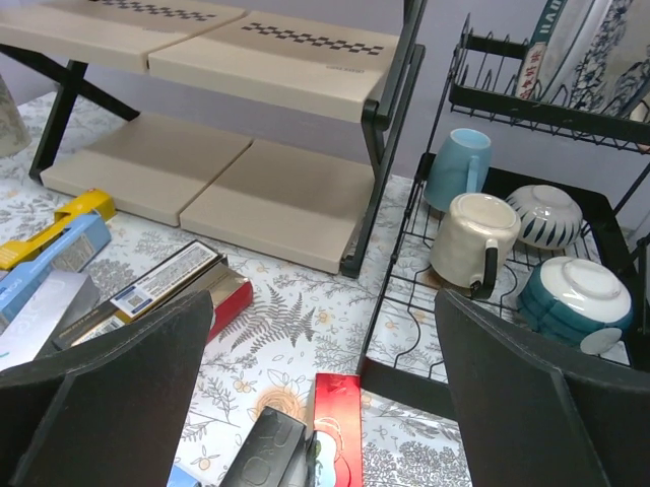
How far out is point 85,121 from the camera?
76.5 centimetres

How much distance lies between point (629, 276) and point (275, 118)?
22.41 inches

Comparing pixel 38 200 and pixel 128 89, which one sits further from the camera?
pixel 128 89

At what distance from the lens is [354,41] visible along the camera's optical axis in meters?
0.515

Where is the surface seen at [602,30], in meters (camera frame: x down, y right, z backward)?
(-0.191, 0.244, -0.348)

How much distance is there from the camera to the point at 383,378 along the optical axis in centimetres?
37.4

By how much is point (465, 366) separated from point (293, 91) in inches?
12.73

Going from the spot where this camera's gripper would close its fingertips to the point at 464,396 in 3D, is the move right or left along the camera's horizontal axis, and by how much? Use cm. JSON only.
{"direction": "right", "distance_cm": 4.2}

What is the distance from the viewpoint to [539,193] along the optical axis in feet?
1.791

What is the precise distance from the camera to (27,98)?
839 mm

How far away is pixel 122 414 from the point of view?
3.39 inches

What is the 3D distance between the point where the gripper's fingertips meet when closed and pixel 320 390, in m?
0.230

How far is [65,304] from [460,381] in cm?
42.1

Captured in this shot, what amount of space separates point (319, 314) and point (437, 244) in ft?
0.552

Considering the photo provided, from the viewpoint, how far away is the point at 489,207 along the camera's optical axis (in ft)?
1.521

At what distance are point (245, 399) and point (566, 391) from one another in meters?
0.365

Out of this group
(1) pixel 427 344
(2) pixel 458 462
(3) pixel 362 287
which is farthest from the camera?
(3) pixel 362 287

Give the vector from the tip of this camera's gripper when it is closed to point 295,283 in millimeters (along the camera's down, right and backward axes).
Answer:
(26, -37, -354)

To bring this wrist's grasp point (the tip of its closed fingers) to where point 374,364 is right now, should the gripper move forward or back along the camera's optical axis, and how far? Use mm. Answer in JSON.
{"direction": "forward", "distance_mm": 212}

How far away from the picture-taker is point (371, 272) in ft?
1.736

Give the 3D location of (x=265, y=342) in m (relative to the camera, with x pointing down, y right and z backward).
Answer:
(0.104, -0.066, -0.438)

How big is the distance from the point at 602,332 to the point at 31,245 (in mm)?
642

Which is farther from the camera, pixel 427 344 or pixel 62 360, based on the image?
pixel 427 344

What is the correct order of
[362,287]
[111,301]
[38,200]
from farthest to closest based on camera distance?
[38,200]
[362,287]
[111,301]

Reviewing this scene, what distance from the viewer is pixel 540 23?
1.540ft

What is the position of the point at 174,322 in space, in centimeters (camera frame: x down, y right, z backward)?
(2.1, -4.4, -11.5)

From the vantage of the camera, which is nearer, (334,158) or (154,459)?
(154,459)
